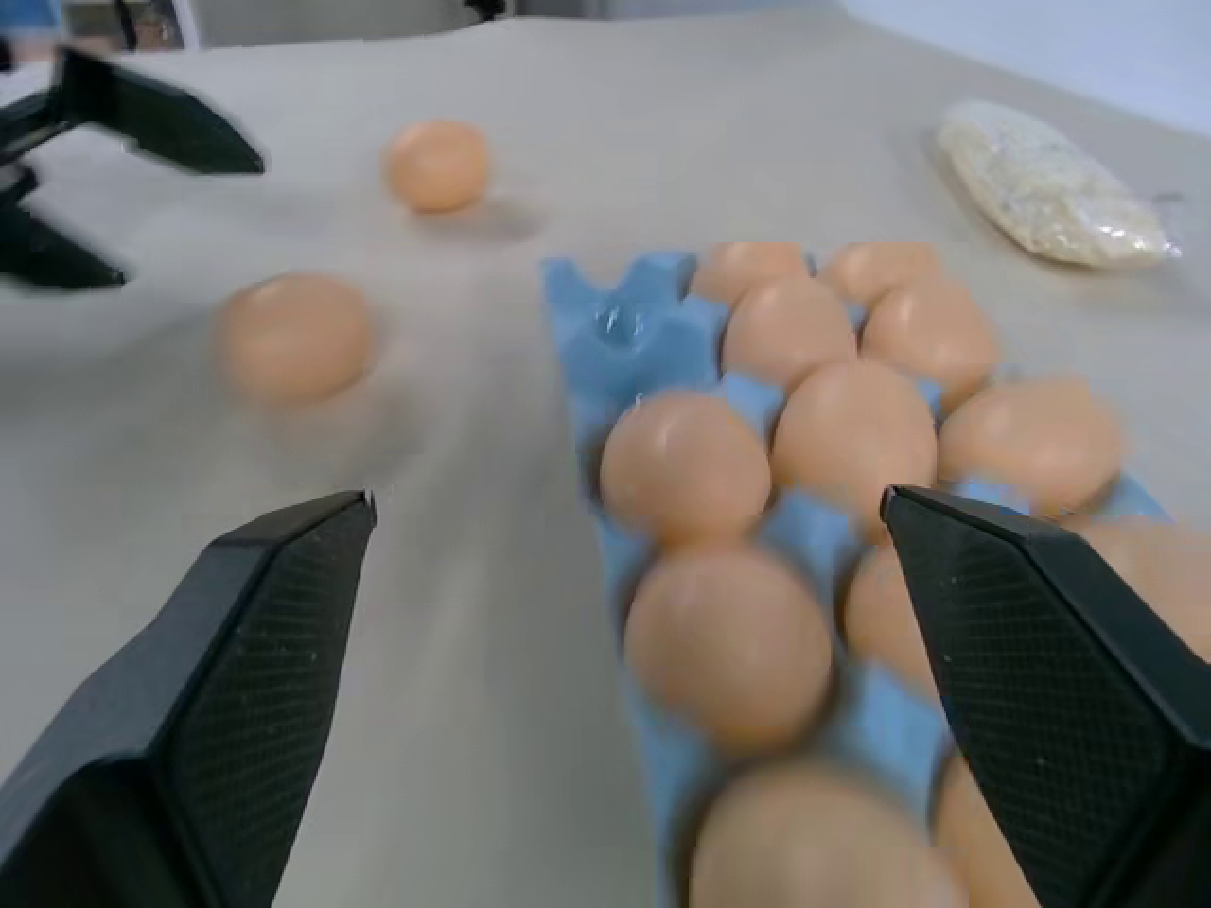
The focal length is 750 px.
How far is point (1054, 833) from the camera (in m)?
0.068
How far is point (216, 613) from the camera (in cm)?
6.5
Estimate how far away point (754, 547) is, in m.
0.174
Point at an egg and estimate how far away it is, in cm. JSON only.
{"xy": [684, 458], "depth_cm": 17.0}
